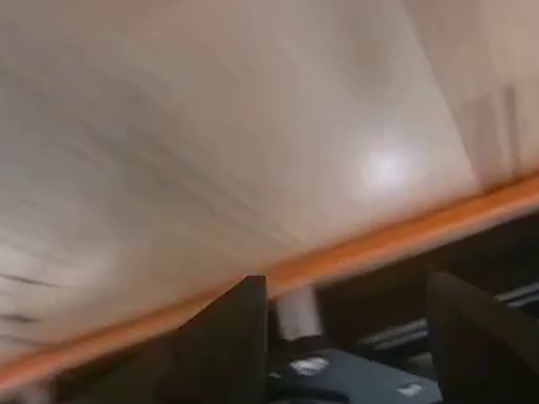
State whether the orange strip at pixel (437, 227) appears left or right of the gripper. It's right for the orange strip at pixel (437, 227).
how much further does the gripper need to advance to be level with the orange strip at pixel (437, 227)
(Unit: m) Roughly 0.037 m ahead of the tips.
